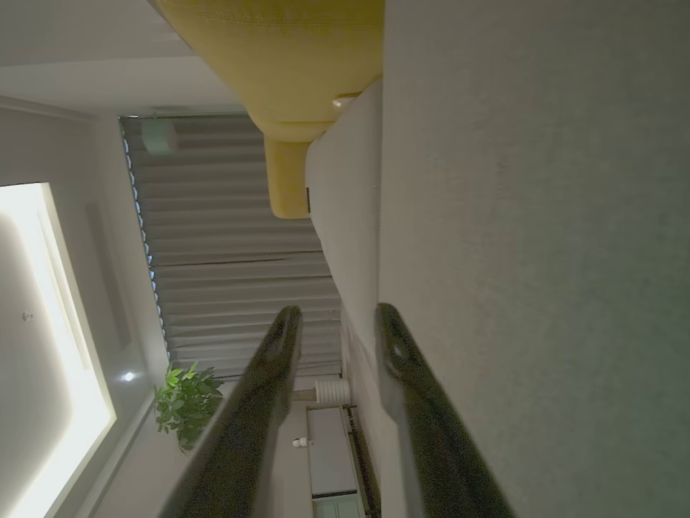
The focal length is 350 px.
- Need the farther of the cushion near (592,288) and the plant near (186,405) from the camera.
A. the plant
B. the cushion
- A
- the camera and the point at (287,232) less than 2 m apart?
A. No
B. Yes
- A
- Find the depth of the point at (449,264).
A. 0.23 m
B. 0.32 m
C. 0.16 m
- A
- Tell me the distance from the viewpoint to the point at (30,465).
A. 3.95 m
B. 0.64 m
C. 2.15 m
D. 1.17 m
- C
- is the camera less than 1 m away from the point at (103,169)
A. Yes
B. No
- B
